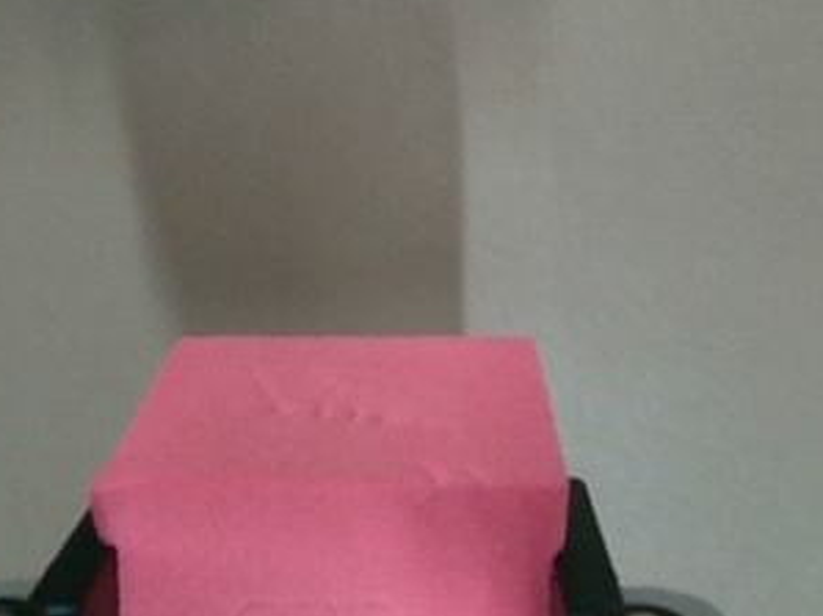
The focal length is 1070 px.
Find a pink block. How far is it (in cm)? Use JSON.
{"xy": [332, 509], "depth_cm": 12.7}
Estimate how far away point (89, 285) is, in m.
0.24
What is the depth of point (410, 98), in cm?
23.6
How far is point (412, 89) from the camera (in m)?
0.24
